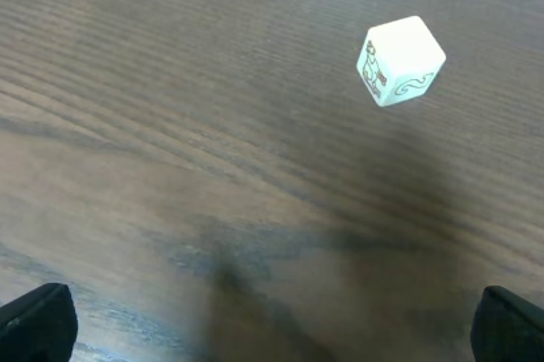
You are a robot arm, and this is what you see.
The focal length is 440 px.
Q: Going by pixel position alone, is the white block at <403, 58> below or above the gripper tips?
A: The white block at <403, 58> appears above the gripper tips in the image.
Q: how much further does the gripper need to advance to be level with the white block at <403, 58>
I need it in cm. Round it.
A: The approach depth from the fingertips to the white block at <403, 58> is about 14 centimeters.
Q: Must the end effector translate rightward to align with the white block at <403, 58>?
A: Yep
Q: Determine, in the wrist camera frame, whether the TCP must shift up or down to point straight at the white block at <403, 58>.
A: For the jaws to point directly at the white block at <403, 58>, the camera frame direction is up.
